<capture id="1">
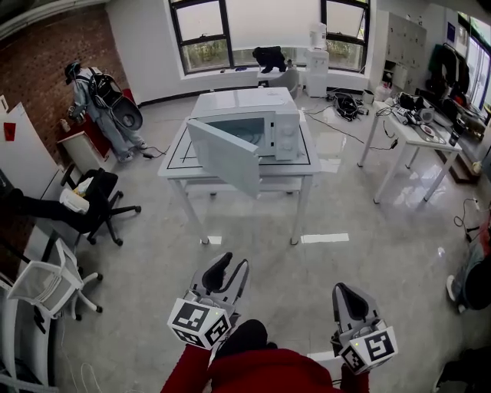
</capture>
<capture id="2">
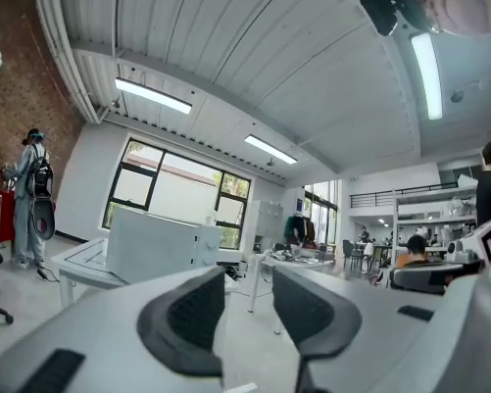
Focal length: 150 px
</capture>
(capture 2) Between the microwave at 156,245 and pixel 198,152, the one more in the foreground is the microwave at 156,245.
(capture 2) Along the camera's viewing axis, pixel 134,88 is 1.41 metres out.
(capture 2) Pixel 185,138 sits 3.24 metres from the camera.
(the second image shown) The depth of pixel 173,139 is 3.10 metres.
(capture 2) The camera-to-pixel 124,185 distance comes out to 2.76 metres.
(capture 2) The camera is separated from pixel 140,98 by 2.03 metres.
